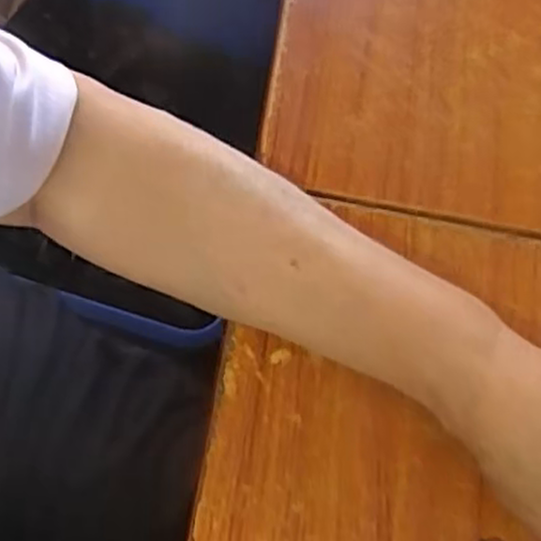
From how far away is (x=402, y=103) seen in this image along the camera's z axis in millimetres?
405

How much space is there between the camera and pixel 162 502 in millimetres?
414

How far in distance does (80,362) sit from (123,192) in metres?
0.164

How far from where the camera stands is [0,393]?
413 millimetres

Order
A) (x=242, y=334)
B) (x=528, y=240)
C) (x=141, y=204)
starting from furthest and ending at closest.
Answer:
(x=528, y=240), (x=242, y=334), (x=141, y=204)

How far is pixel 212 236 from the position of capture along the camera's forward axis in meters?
0.306

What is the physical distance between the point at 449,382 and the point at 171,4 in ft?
2.105

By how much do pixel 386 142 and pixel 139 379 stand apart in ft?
0.664

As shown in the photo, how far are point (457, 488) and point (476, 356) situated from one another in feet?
0.242

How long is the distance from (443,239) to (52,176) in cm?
19.3

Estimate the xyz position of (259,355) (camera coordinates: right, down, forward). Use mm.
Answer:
(-6, 40, 345)

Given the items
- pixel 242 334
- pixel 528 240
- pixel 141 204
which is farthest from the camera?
pixel 528 240

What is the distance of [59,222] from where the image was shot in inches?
12.67

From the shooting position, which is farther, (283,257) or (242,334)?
(242,334)

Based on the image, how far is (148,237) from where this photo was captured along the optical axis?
1.020 feet

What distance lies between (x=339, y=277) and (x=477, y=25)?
197 millimetres

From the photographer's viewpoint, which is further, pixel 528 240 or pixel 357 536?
pixel 528 240

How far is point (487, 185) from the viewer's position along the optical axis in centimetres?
39.0

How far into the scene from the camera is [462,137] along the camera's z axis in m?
0.398

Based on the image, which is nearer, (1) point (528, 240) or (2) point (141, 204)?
(2) point (141, 204)

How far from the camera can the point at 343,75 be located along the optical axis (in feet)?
1.323

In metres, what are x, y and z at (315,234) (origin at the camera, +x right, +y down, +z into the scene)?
(0.018, -0.015, 0.316)

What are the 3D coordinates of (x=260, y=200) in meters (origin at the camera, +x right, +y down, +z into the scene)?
(-0.005, -0.030, 0.313)
